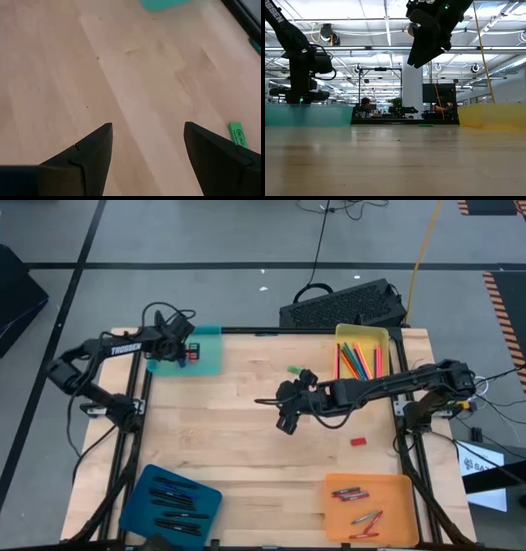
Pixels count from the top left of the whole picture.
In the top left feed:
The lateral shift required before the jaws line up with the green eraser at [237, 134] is 15 cm right.
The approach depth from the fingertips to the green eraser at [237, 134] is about 14 cm.
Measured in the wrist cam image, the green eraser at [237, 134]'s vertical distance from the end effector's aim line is 9 cm down.
